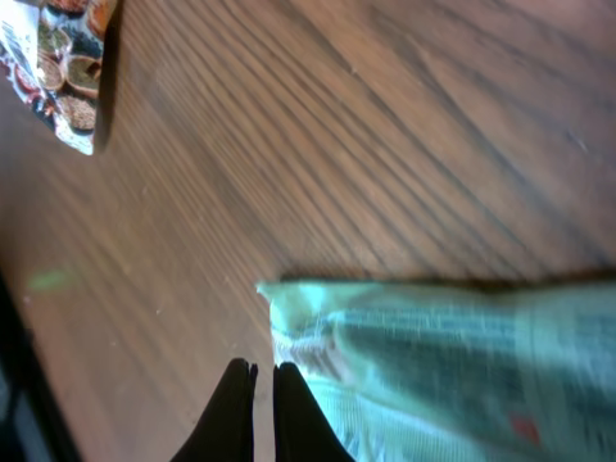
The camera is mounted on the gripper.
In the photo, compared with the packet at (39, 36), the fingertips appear lower.
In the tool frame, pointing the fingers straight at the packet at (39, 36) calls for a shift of 4.0 inches to the left and 2.9 inches up.
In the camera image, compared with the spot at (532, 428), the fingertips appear higher.
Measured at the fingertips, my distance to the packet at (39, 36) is 6.8 inches.
